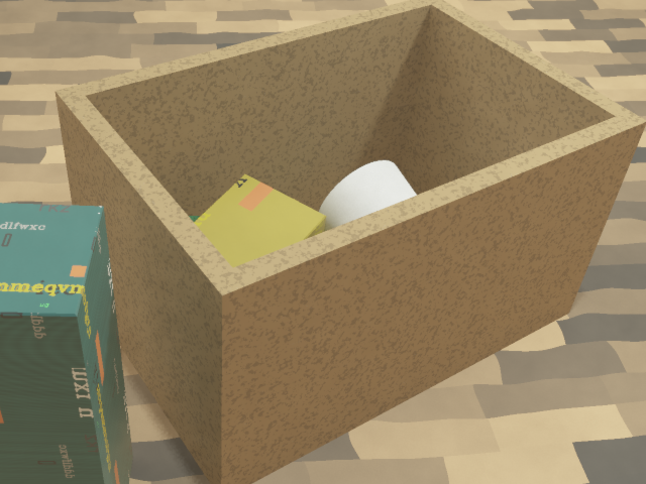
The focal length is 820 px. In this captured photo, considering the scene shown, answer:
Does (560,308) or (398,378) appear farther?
(560,308)

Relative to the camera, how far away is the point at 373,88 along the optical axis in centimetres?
63.0

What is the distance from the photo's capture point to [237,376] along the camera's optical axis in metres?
0.413

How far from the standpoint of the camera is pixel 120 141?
0.450m

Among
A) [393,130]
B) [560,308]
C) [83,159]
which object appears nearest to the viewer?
[83,159]

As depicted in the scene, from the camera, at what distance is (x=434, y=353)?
1.736ft

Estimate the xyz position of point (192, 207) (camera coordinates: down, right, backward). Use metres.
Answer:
(-0.025, -0.095, -0.590)

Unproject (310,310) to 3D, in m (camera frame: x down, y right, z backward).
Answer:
(0.035, -0.006, -0.416)

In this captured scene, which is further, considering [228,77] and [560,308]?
[560,308]

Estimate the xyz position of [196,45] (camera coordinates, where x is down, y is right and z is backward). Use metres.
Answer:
(-0.214, -0.138, -0.887)

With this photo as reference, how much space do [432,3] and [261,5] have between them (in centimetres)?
40.4

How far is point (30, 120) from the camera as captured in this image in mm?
755

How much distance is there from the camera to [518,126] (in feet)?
1.912

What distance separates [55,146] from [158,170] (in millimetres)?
222

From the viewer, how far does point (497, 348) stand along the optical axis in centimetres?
58.3

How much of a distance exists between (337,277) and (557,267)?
8.35 inches

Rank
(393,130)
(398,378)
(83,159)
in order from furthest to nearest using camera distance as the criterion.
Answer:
(393,130)
(398,378)
(83,159)

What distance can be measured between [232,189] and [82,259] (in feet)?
0.716

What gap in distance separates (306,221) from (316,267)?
141 millimetres

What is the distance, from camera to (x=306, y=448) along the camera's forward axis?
0.503 m

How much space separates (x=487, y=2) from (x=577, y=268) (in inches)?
21.50

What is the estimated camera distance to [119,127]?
51.1cm
